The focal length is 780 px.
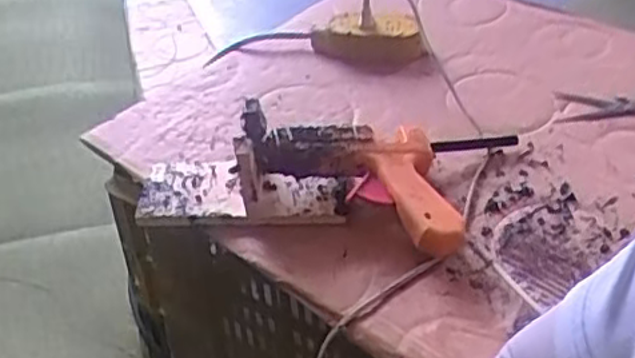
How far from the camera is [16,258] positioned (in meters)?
1.06

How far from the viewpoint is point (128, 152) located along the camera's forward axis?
822 mm

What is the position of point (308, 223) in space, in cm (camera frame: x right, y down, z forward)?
(-0.8, 4.1, 71.9)

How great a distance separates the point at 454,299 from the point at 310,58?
0.41 m

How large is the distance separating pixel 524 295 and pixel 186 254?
396mm

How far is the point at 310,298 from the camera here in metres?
0.66

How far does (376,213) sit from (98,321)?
46.8 centimetres

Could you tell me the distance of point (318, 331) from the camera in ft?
2.58

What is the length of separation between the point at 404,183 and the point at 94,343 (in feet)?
1.72

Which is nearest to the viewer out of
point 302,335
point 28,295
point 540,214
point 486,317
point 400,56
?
point 486,317

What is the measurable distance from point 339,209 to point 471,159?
151 millimetres

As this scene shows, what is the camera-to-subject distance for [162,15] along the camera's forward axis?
5.324ft

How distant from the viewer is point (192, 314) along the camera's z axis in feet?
3.08

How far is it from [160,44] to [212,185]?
3.007ft

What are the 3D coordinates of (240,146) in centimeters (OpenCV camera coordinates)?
(-6.7, -2.8, 68.0)

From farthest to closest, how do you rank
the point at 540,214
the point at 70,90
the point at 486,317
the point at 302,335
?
the point at 70,90, the point at 302,335, the point at 540,214, the point at 486,317

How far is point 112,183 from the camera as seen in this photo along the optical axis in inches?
32.10

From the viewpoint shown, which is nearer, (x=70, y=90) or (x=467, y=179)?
(x=467, y=179)

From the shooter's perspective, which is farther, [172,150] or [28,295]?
[28,295]

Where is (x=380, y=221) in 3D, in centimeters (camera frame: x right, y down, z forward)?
(5.9, 3.9, 72.9)

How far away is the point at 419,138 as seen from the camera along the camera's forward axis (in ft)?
2.50

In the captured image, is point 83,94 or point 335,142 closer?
point 335,142

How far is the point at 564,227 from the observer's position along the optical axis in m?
0.70
